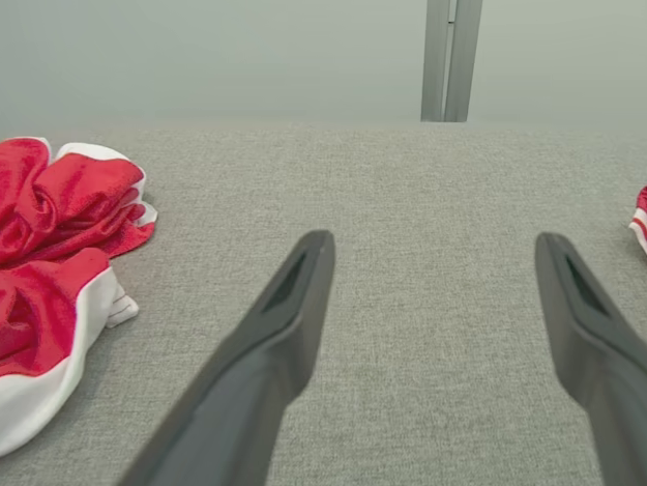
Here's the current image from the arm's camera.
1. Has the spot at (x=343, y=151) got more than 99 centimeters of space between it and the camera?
Nope.
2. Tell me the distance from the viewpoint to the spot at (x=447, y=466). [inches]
Approximately 7.7 inches.
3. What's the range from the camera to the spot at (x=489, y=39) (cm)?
Approximately 70.2 centimeters.
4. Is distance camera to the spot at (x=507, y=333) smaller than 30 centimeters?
Yep.
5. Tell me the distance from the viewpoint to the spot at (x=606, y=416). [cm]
Approximately 7.1 centimeters.
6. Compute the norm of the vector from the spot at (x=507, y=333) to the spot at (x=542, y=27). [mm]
Approximately 618 millimeters.
